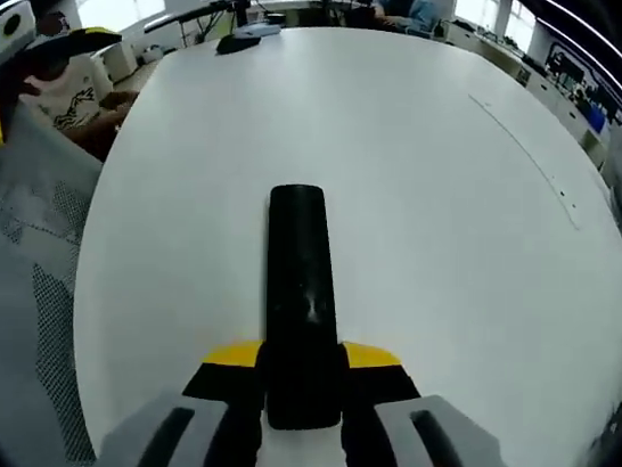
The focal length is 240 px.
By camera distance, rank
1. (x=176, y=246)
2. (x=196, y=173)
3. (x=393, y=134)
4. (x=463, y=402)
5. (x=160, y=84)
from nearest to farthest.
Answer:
(x=463, y=402) < (x=176, y=246) < (x=196, y=173) < (x=393, y=134) < (x=160, y=84)

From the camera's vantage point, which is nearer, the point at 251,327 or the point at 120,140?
the point at 251,327

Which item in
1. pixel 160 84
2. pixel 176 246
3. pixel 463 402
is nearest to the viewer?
pixel 463 402

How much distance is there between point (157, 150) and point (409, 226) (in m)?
0.257

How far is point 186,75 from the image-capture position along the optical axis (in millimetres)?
326

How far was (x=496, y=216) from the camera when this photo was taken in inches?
6.86

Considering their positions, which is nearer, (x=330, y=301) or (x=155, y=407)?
(x=155, y=407)

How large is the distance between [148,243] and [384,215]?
0.181 metres

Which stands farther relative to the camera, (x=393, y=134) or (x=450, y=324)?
(x=393, y=134)

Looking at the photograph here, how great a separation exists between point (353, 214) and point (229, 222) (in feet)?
0.293

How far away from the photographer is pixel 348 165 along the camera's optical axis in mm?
196

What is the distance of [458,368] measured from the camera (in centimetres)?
11.4

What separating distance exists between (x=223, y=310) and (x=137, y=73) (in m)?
4.742

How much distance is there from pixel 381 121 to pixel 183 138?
215mm

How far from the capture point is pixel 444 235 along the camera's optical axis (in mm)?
164

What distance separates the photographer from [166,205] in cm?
17.4

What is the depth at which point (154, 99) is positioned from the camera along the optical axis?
0.284 m

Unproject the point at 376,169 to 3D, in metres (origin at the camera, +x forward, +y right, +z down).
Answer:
(0.195, 0.056, -0.055)

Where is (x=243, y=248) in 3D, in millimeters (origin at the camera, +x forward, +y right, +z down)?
(156, -45, 10)

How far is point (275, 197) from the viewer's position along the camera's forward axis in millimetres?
157

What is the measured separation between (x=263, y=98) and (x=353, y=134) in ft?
0.415

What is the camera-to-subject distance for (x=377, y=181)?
18.8 centimetres

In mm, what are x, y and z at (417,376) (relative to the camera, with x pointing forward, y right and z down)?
(114, 64, 85)
